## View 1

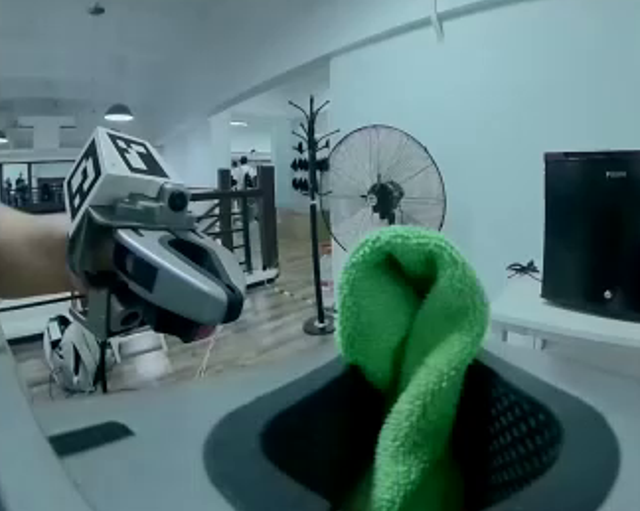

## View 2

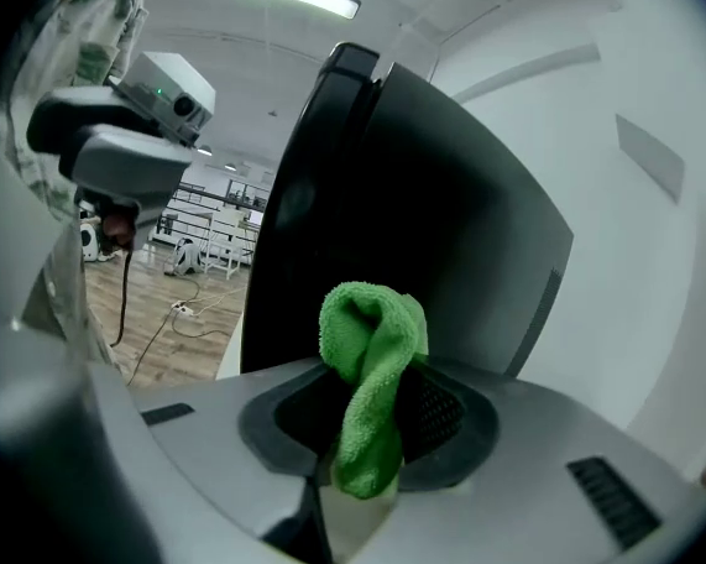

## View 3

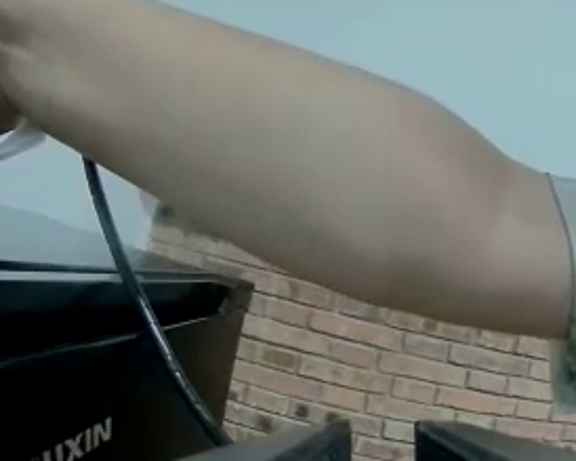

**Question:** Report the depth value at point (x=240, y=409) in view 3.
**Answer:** 0.77m

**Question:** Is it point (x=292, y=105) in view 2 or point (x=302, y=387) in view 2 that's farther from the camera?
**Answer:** point (x=292, y=105) in view 2

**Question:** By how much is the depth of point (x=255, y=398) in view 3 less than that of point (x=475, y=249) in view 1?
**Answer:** 0.73m

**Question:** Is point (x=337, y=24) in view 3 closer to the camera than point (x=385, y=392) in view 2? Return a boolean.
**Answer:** false

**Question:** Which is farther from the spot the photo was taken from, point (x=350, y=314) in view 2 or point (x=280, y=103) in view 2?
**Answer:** point (x=280, y=103) in view 2

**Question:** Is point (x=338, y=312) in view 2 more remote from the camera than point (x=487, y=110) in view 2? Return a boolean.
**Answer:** false

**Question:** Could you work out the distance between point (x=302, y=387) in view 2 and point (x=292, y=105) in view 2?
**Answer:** 4.58m

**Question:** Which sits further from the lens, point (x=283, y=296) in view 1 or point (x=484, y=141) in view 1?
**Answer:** point (x=283, y=296) in view 1

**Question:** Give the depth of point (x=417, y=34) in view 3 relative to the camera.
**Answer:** 0.67m

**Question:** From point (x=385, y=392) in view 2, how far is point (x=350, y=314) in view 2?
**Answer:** 0.04m

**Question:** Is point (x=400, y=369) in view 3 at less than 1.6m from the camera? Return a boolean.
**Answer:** true

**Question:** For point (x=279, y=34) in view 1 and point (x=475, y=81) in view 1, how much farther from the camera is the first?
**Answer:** 1.21m

